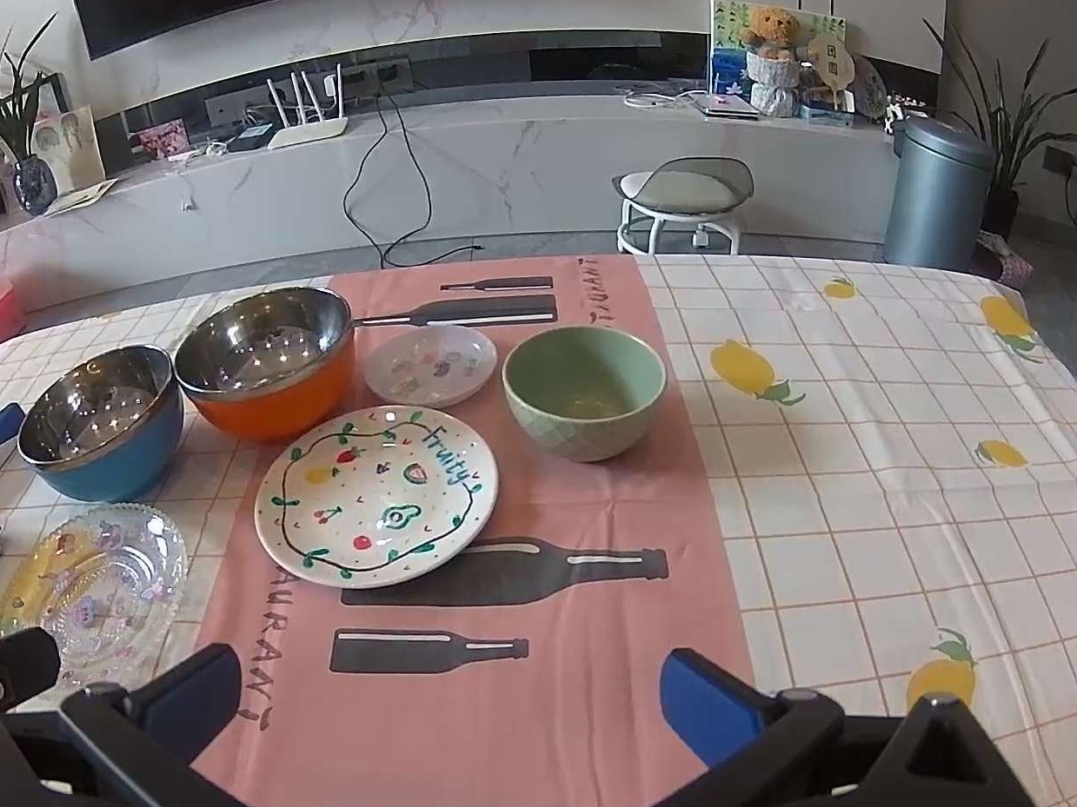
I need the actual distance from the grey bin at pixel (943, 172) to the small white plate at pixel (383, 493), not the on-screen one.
Straight line: 145.1cm.
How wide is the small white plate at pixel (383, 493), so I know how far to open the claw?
About 14.3cm, judging by the image.
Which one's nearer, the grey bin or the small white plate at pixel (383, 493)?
The small white plate.
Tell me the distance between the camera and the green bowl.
Estimated at 40.6cm.
